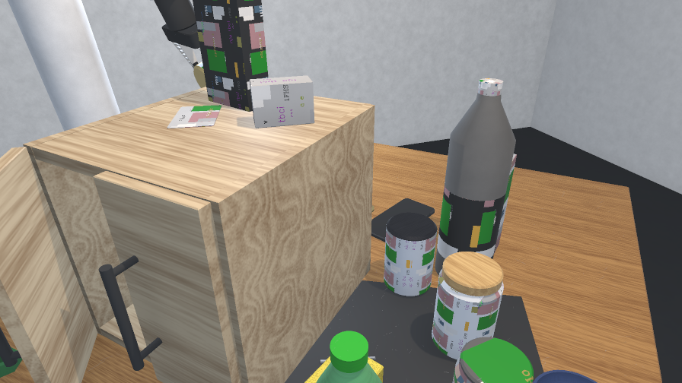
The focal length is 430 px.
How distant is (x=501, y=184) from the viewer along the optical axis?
58.9 centimetres

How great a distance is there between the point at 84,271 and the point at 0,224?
0.166 meters

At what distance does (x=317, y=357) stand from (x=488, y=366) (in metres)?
0.233

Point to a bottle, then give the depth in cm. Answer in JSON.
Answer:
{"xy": [476, 176], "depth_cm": 57.8}

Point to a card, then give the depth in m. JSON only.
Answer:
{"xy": [195, 116], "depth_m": 0.537}

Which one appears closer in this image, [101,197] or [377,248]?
[101,197]

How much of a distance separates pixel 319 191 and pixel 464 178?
0.220 metres

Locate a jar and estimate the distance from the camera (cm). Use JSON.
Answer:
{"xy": [466, 301], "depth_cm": 49.1}

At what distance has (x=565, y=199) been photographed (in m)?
0.909

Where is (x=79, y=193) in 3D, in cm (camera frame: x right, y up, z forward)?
(-31.5, -0.2, 51.3)

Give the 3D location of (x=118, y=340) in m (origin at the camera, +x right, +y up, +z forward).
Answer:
(-0.296, -0.199, 0.567)

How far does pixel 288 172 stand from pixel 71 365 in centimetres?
35.2

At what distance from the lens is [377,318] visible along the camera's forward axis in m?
0.609

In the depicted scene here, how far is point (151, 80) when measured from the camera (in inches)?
102.95

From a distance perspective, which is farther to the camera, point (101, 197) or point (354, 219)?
point (354, 219)

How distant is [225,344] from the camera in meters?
0.406

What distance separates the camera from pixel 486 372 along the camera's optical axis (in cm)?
39.0

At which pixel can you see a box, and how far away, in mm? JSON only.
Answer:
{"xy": [282, 101], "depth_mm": 490}

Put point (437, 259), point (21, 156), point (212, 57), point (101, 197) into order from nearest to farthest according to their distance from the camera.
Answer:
point (101, 197)
point (21, 156)
point (212, 57)
point (437, 259)

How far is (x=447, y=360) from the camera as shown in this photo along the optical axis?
0.543m

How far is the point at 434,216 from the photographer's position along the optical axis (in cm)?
85.4
